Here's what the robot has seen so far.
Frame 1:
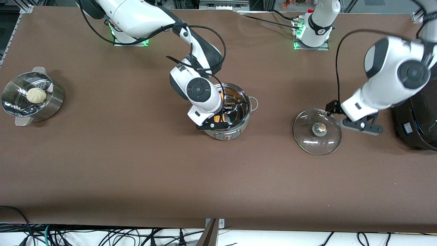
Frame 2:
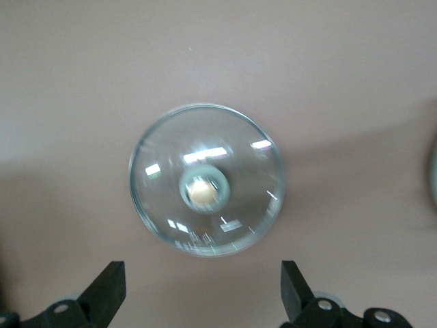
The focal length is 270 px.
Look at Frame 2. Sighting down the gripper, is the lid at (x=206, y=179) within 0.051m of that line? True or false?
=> True
